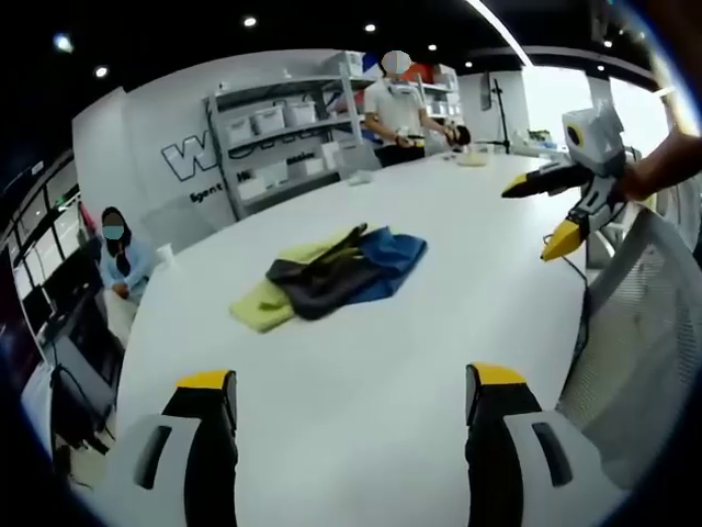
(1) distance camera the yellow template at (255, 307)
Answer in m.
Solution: Around 0.351 meters
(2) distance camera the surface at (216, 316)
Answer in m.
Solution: Around 0.363 meters
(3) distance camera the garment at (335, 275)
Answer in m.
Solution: Around 0.368 meters
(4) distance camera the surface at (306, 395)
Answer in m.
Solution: Around 0.212 meters
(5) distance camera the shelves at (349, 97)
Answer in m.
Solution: Around 2.149 meters
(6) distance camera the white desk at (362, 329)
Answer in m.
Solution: Around 0.284 meters
